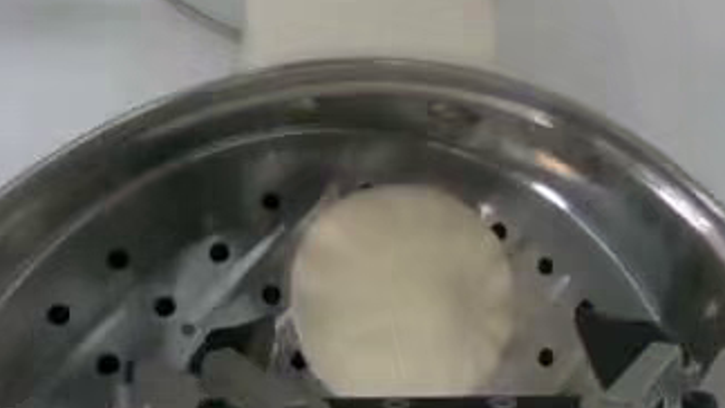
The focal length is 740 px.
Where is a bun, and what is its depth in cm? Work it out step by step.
Location: (401, 288)
Endpoints: (289, 290), (515, 290)
Span in pixels = 515 − 289 = 226 px
Real span ≈ 6.9 cm
Depth = focal length × real span / span in pixels = 740 × 6.9 / 226 = 22.6 cm
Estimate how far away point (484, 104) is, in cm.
20.7
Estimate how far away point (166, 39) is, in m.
0.401
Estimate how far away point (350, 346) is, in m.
0.217
